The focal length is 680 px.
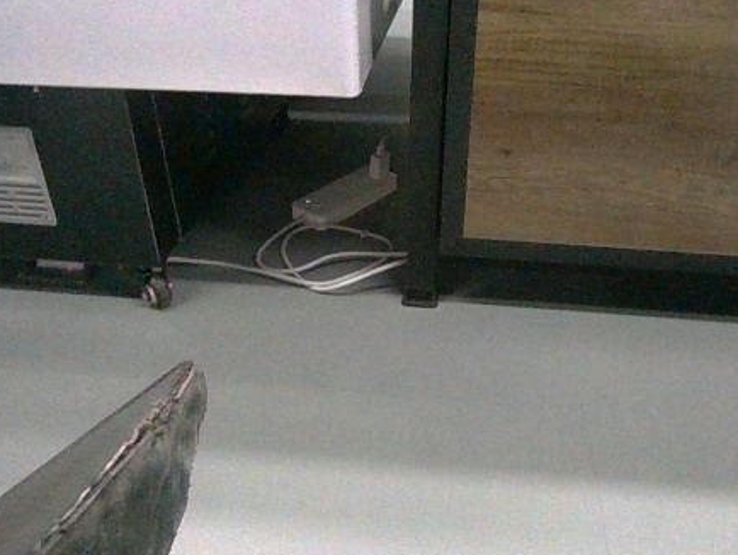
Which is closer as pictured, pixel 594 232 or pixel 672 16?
pixel 672 16

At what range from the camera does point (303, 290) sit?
104.5 centimetres

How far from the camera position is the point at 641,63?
0.79 meters

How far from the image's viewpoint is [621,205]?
2.938 ft

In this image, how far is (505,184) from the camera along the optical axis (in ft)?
2.96

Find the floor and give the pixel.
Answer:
(383,479)

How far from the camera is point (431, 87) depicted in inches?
32.81

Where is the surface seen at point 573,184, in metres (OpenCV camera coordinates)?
(0.275, -0.124, 0.888)

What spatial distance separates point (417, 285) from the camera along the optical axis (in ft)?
3.28

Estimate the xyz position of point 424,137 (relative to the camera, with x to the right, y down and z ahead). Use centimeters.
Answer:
(7.2, -18.2, 87.2)

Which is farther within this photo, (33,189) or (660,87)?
(33,189)

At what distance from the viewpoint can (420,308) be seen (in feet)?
3.31

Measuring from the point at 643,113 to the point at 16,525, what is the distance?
34.31 inches

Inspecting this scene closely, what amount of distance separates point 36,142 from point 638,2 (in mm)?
798

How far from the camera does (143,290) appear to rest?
101.3 centimetres

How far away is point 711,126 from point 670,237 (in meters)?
0.17

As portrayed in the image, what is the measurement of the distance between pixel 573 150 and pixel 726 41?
0.22m
